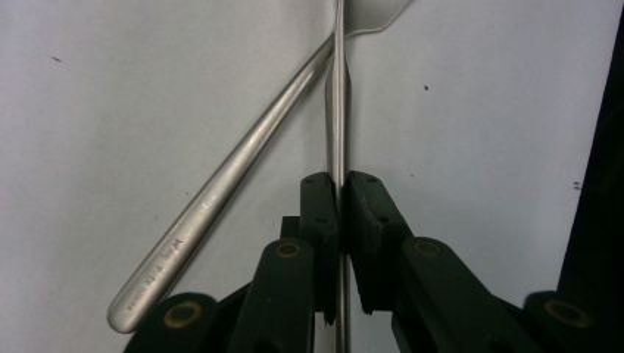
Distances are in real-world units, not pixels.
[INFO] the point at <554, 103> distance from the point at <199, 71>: 0.130 meters
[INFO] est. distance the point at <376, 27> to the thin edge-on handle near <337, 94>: 0.029 meters
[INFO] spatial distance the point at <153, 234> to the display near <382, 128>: not found
